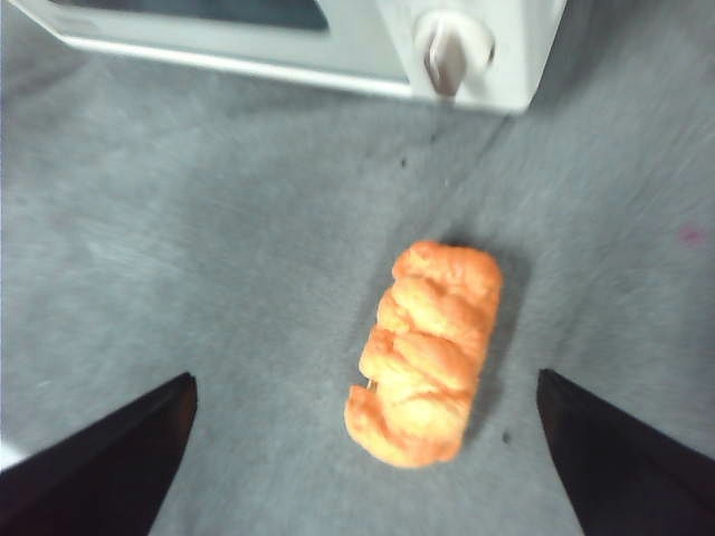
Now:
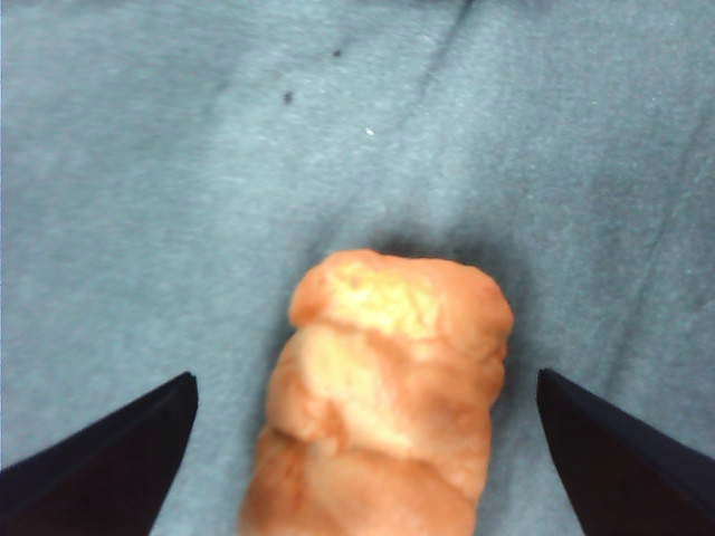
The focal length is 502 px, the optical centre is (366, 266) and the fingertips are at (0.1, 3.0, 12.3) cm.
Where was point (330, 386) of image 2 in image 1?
[407, 302]
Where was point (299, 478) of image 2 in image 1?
[390, 341]
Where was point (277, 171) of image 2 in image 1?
[393, 201]
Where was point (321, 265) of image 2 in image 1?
[409, 248]
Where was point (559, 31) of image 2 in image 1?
[563, 130]
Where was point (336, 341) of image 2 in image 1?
[412, 281]
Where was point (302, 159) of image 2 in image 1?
[407, 195]
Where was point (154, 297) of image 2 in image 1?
[324, 265]
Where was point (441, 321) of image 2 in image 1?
[463, 276]
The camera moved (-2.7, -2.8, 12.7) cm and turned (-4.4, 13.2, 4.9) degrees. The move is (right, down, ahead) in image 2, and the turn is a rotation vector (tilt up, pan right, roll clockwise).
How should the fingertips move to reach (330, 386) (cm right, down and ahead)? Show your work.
Same point in image 1: (407, 302)
Lens distortion: small
With the camera's turn undone = (407, 302) rotated by (4.4, -13.2, -4.9) degrees = (292, 265)
Shift in y = 265 − 386 = -121 px
Pixels from centre = 265 − 266 = -1 px
Depth = (focal length × move down − pixels from centre × move ahead) ÷ shift = (502 × (-2.8) − (-1) × 12.7) ÷ (-121) = (-1405.6 − (-12.7)) ÷ (-121) = -1392.9 ÷ (-121) = 11.5 cm
Right of the camera = (x − centre x) × depth ÷ focal length = (330 − 366) × 11.5 ÷ 502 = -0.8 cm
Down from the camera = (y − centre y) × depth ÷ focal length = (386 − 266) × 11.5 ÷ 502 = 2.7 cm
Offset = (right, down, depth) − fingertips = (-0.8, 2.7, 11.5) − (0.1, 3.0, 12.3) = (-0.9, -0.3, -0.8) cm
Between the fingers? yes
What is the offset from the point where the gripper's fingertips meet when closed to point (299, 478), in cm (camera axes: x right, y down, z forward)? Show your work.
Same point in image 1: (390, 341)
Lens distortion: small
With the camera's turn undone = (390, 341) rotated by (4.4, -13.2, -4.9) degrees = (278, 305)
Shift in y = 305 − 478 = -173 px
Pixels from centre = 305 − 266 = 39 px
Depth = (focal length × move down − pixels from centre × move ahead) ÷ shift = (502 × (-2.8) − 39 × 12.7) ÷ (-173) = (-1405.6 − 495.3) ÷ (-173) = -1900.9 ÷ (-173) = 11.0 cm
Right of the camera = (x − centre x) × depth ÷ focal length = (299 − 366) × 11.0 ÷ 502 = -1.5 cm
Down from the camera = (y − centre y) × depth ÷ focal length = (478 − 266) × 11.0 ÷ 502 = 4.6 cm
Offset = (right, down, depth) − fingertips = (-1.5, 4.6, 11.0) − (0.1, 3.0, 12.3) = (-1.6, 1.6, -1.3) cm
Between the fingers? maybe
